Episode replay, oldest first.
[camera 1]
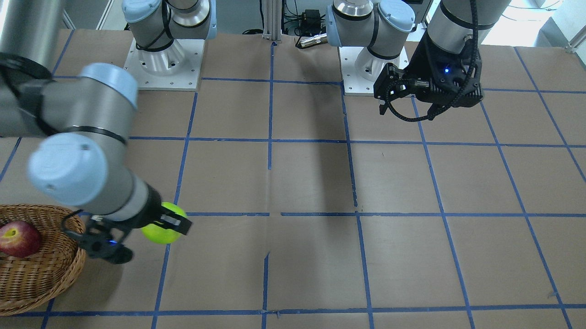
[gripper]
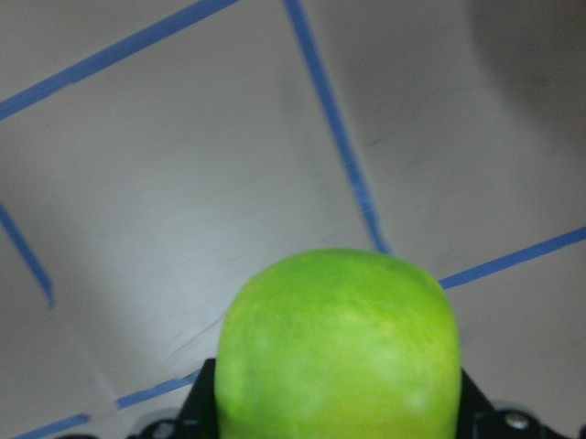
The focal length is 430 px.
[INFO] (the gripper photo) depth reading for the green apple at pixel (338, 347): 0.12 m
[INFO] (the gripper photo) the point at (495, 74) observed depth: 0.27 m
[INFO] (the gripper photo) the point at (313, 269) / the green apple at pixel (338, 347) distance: 0.03 m
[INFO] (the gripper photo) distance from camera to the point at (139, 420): 0.35 m
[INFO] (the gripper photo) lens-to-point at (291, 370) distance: 0.12 m
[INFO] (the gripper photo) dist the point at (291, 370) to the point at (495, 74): 0.24 m
